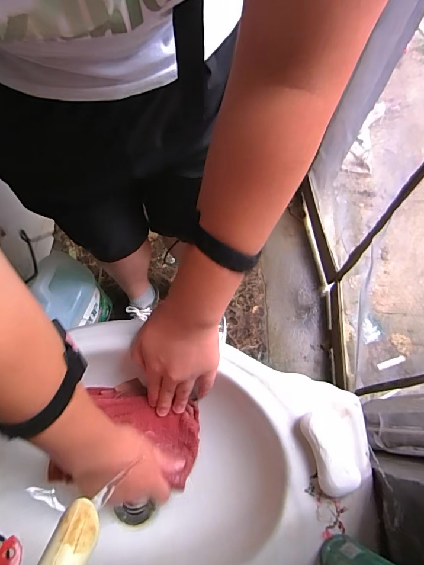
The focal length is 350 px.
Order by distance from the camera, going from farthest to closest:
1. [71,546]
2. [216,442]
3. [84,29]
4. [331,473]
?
[216,442] → [331,473] → [84,29] → [71,546]

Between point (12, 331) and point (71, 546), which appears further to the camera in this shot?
point (12, 331)

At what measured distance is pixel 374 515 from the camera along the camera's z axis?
397mm

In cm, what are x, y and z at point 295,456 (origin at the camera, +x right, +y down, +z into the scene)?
(10.0, 20.8, 41.9)

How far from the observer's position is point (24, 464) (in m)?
0.468

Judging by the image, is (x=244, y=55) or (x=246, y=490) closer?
(x=244, y=55)

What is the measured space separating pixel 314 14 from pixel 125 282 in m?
0.865

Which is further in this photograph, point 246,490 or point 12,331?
point 246,490

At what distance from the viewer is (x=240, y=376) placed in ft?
1.492

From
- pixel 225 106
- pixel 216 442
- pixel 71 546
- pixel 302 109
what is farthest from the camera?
pixel 216 442

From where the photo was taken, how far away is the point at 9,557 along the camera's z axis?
1.236 ft

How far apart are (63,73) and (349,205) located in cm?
132.0

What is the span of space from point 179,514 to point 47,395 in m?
0.293

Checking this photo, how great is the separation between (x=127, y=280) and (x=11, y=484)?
0.603 metres

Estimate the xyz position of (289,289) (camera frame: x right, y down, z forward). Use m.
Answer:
(0.274, 0.024, 1.245)

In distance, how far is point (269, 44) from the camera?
249 mm

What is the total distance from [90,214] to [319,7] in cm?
50.9

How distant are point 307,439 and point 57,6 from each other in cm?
45.4

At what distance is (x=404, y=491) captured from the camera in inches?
13.80

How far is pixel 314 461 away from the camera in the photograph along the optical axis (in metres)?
0.410

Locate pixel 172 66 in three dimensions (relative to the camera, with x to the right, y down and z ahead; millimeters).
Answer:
(-46, -249, 403)

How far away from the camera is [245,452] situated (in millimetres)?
466

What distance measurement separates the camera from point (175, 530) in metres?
0.466
